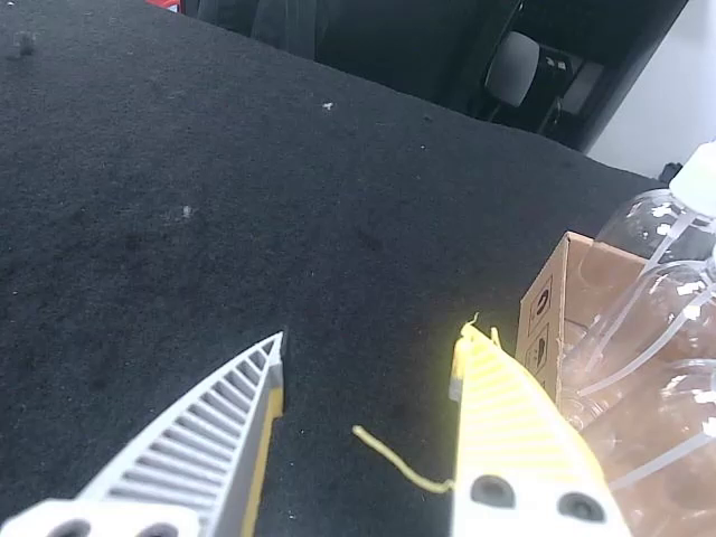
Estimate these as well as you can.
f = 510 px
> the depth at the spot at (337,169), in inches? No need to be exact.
16 inches
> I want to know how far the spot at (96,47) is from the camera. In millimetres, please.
472 millimetres
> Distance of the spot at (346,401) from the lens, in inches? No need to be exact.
11 inches
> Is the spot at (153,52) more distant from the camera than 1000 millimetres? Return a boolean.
false
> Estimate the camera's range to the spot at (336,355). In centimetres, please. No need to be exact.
29 centimetres
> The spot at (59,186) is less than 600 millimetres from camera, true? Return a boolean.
true
